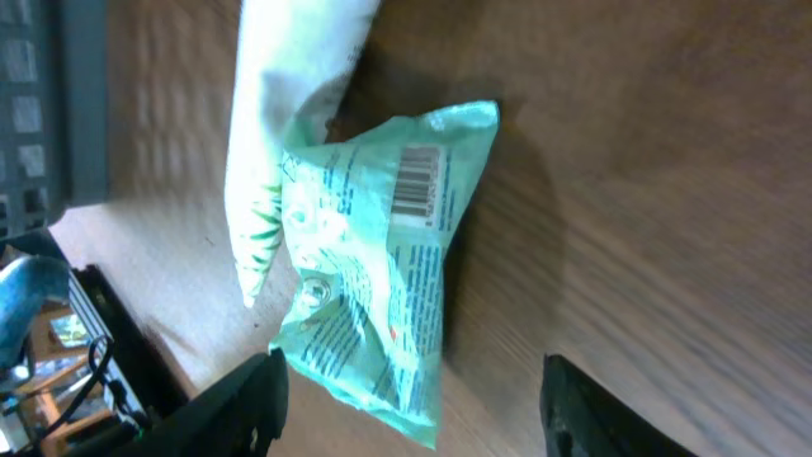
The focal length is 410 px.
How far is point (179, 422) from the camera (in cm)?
6.3
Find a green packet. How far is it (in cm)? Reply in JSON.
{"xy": [378, 188], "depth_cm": 12.9}
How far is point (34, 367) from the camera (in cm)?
151.4
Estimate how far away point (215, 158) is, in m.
0.248
